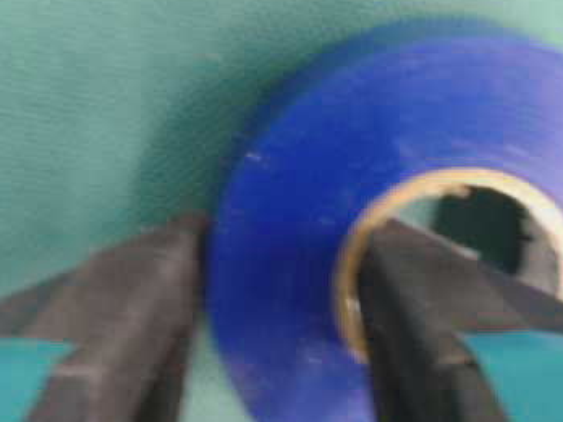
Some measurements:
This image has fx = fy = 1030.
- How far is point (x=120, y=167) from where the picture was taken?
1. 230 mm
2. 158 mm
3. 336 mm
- 2. 158 mm
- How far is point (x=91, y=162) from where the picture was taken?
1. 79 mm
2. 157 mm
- 2. 157 mm
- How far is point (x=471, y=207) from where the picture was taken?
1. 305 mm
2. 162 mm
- 2. 162 mm
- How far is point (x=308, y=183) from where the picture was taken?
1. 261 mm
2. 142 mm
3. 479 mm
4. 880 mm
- 2. 142 mm
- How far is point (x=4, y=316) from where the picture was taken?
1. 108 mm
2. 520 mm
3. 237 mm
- 1. 108 mm
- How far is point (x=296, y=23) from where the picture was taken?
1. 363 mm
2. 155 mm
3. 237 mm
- 2. 155 mm
